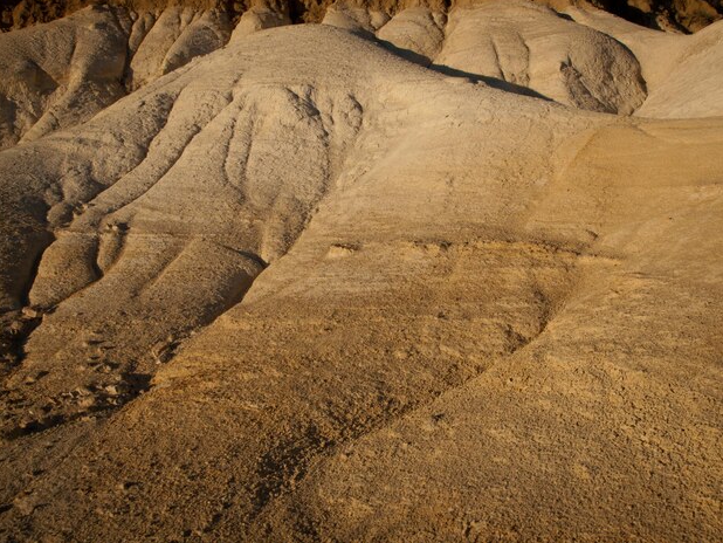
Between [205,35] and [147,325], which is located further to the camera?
[205,35]

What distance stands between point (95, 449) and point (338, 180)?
22.6 ft

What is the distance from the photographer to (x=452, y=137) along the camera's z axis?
31.7 ft

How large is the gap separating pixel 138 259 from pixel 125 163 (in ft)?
12.6

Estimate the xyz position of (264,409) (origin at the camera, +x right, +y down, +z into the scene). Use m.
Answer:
(-0.77, 1.10, 4.57)

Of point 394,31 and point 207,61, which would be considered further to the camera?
point 394,31

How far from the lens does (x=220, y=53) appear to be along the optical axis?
48.0ft

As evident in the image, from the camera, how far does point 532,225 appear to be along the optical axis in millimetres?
7200

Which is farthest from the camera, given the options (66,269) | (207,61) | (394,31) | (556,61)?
(394,31)

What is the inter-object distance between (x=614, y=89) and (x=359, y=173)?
11.7 meters

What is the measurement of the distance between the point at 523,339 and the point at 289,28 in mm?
12688

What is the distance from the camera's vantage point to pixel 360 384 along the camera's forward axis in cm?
481

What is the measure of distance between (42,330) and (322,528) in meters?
5.00

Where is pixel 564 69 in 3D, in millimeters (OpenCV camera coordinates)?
(6277, -6239, 17685)

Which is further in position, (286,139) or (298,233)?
(286,139)

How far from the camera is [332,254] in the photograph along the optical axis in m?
7.49

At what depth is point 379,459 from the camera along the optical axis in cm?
387

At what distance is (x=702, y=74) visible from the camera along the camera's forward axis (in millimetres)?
15714

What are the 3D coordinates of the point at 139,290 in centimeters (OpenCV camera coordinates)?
(-292, 25, 752)

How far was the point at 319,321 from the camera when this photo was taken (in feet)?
19.5

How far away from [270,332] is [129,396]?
1458mm

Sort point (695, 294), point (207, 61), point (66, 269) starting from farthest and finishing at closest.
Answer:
point (207, 61) > point (66, 269) > point (695, 294)

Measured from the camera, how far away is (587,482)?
10.8ft
